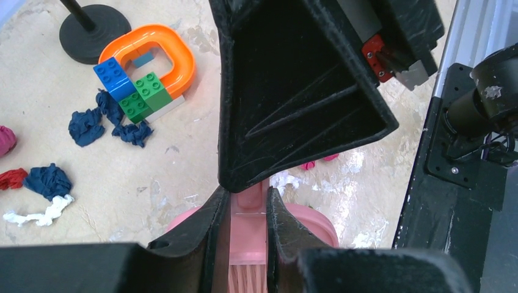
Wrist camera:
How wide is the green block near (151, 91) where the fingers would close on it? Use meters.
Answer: About 0.032 m across.
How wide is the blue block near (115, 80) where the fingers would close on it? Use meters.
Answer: About 0.031 m across.
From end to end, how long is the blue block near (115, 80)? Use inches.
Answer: around 2.2 in
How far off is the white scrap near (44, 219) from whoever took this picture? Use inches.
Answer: It's 13.5 in away.
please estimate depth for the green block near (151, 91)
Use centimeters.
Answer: The depth is 34.6 cm.
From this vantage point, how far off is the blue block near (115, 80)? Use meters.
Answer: Somewhere near 0.348 m.
